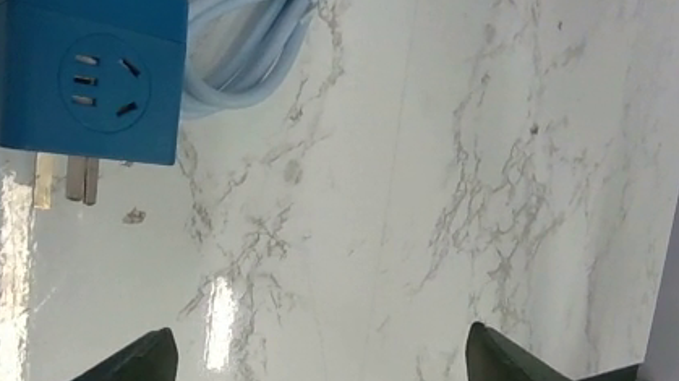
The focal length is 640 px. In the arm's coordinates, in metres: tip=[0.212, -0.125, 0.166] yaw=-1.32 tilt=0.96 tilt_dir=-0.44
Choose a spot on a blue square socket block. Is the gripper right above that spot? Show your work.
Blue square socket block: at (73, 49)
Going straight down, the gripper lands at: (63, 252)
Error right in the picture ≈ -0.015 m
Error up in the picture ≈ 0.073 m
Picture right, in the arm's axes = (cos(yaw), sin(yaw)) = (cos(-1.32), sin(-1.32)) = (0.248, -0.969)
Picture up, in the arm's axes = (-sin(yaw), cos(yaw)) = (0.969, 0.248)
Move = error right × picture right + error up × picture up = -0.015 × (0.248, -0.969) + 0.073 × (0.969, 0.248) = (0.067, 0.033) m
Goal = tip + move = (0.212, -0.125) + (0.067, 0.033) = (0.279, -0.092) m
Length of the move = √(0.067² + 0.033²) = 0.075 m
Lined up (within 0.02 m)? 0.075 ≥ 0.02, so no
